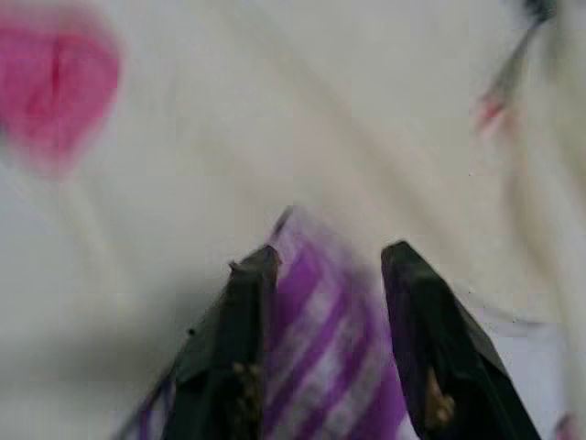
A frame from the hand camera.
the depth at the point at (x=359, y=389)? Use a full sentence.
Seen from the camera, the point at (x=359, y=389) lies at a depth of 102 millimeters.

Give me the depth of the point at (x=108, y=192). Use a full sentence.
From the viewpoint of this photo, the point at (x=108, y=192) is 122 millimeters away.

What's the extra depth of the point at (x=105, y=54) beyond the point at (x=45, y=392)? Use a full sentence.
Relative to the camera, the point at (x=105, y=54) is deeper than the point at (x=45, y=392) by 44 millimeters.

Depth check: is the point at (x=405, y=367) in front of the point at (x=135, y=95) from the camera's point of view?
Yes.

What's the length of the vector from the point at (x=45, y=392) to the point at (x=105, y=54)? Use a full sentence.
Measured point to point, the point at (x=45, y=392) and the point at (x=105, y=54) are 115 millimeters apart.

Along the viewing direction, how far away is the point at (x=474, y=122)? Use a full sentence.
Judging by eye, the point at (x=474, y=122) is 200 millimeters from the camera.

